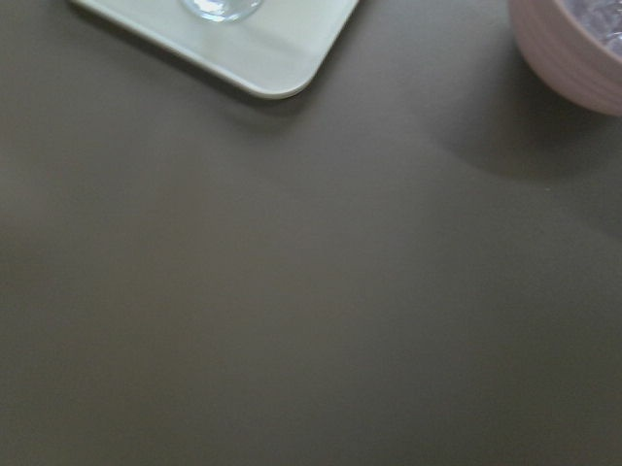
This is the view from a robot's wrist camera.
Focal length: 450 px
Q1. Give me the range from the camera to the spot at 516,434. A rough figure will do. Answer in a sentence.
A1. Along the camera's viewing axis, the spot at 516,434 is 30 cm out.

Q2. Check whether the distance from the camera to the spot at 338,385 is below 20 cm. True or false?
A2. False.

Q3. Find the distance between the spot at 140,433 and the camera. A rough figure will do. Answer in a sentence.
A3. The camera is separated from the spot at 140,433 by 28 cm.

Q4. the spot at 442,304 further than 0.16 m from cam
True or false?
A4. True.

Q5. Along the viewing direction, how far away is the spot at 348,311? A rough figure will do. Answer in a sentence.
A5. The estimated depth of the spot at 348,311 from the camera is 31 cm.

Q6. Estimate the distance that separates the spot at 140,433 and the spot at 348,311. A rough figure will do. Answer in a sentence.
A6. The Euclidean distance from the spot at 140,433 to the spot at 348,311 measures 15 cm.

